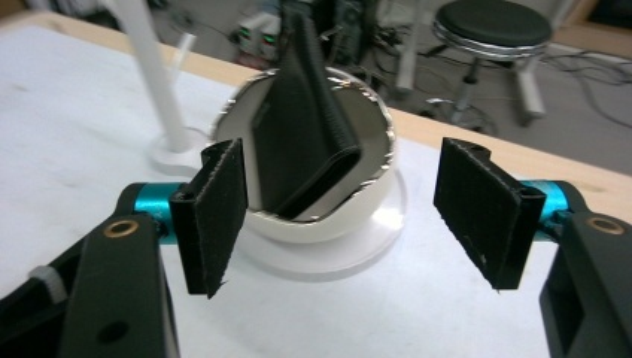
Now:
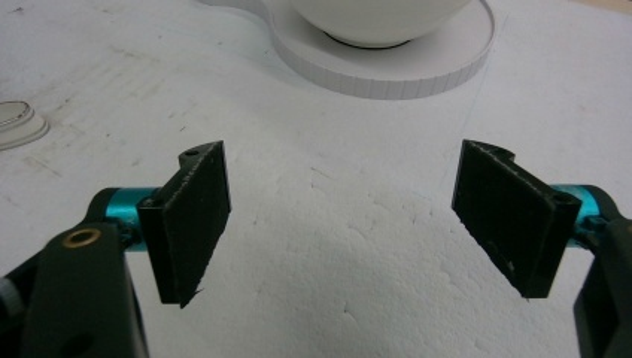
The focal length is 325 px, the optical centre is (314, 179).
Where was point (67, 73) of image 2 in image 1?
[32, 265]
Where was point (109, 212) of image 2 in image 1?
on the gripper
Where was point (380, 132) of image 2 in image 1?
[311, 320]
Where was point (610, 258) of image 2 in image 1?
on the gripper
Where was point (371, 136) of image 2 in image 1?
[303, 326]
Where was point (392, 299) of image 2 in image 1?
out of view
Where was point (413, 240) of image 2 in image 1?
out of view
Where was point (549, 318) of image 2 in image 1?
out of view
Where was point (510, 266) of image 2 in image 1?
on the gripper
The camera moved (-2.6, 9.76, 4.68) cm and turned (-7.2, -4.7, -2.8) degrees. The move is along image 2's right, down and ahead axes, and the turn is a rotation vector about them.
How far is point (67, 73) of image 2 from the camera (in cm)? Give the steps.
Match in image 1: (32, 265)
Lens distortion: small
Corrected for the turn = (32, 265) rotated by (7.2, 4.7, 2.8) degrees = (78, 207)
Parallax in y = 207 - 73 = 134 px
Pixels from centre = 207 - 179 = 28 px
Depth = (focal length * move down - pixels from centre * move ahead) / parallax = (325 * 9.76 - 28 * 4.68) / 134 = (3172 - 131.04) / 134 = 3040.96 / 134 = 22.7 cm
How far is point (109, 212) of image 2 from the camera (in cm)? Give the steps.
Match in image 1: it moves with the camera, so can't triangulate
Depth: about 8.0 cm
